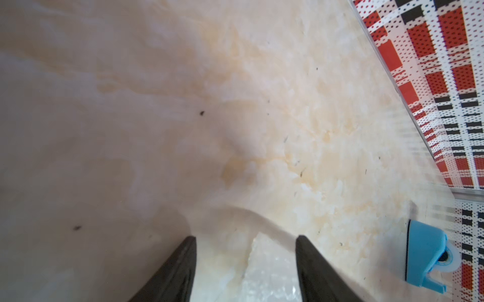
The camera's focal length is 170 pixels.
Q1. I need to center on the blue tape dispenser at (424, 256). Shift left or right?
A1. right

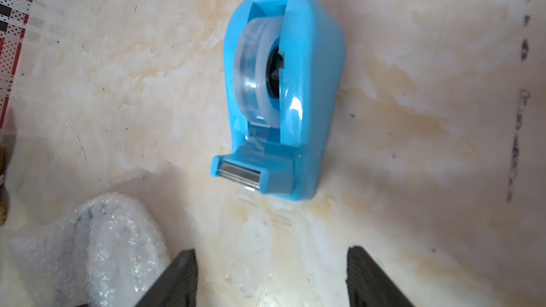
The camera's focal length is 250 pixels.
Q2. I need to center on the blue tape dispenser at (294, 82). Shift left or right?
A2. right

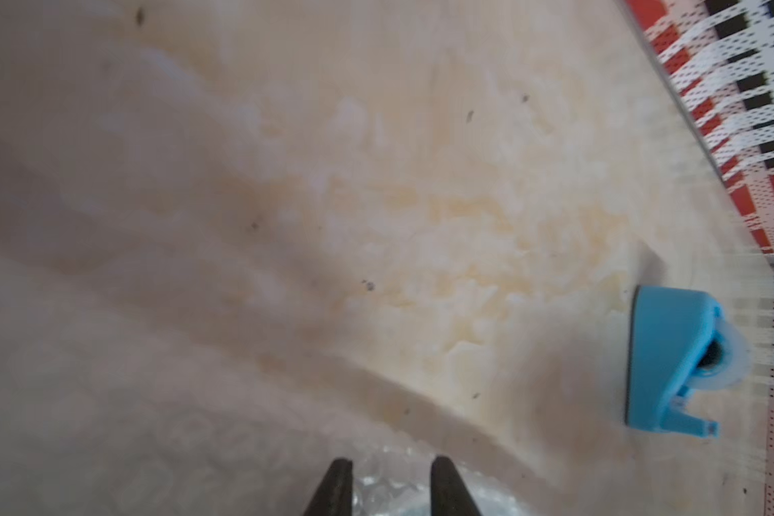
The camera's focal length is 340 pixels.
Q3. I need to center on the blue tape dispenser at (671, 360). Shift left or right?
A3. right

